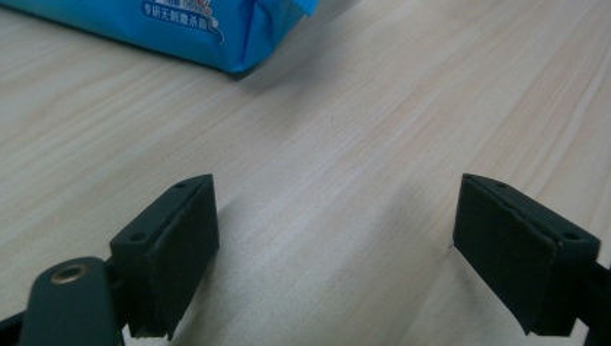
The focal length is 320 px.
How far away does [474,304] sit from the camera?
101 millimetres

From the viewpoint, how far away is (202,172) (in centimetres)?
11.6

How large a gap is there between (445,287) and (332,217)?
4.4cm

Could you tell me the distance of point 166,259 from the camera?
6.3cm

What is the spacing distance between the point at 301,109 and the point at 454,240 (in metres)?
0.078

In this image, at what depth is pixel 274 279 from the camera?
0.100 meters

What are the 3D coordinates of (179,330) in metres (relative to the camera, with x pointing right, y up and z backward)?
(-0.036, -0.046, -0.091)

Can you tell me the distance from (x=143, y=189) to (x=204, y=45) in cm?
6.1

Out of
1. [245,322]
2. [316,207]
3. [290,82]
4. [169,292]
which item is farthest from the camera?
[290,82]

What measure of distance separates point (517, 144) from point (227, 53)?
0.127 m

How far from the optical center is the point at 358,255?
10.6cm

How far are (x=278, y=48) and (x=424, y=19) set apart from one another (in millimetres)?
86

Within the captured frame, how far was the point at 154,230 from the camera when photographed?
0.062 m

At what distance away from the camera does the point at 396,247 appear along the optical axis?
108 mm

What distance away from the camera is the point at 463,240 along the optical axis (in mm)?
99

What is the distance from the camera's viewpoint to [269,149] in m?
0.124

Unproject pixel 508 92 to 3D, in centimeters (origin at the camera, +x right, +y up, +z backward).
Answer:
(9.8, 3.9, -15.1)

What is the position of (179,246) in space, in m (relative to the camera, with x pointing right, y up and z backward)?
(-0.027, -0.016, -0.069)

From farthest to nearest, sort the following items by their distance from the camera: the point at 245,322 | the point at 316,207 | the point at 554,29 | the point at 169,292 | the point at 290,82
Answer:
the point at 554,29, the point at 290,82, the point at 316,207, the point at 245,322, the point at 169,292

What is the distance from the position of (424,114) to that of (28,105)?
0.532 feet

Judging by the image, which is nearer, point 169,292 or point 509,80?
point 169,292

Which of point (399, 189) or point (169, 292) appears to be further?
point (399, 189)

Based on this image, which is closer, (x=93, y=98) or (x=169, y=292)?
(x=169, y=292)
